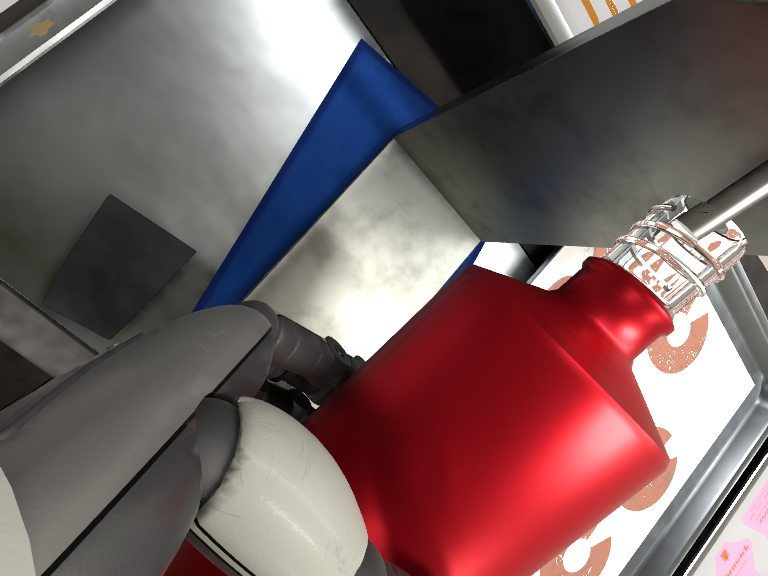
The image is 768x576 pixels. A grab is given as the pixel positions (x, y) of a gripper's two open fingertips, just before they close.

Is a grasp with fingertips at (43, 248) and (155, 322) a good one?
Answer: Yes

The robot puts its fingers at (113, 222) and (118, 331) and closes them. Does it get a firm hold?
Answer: No

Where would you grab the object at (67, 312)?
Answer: [[49, 240], [166, 313]]

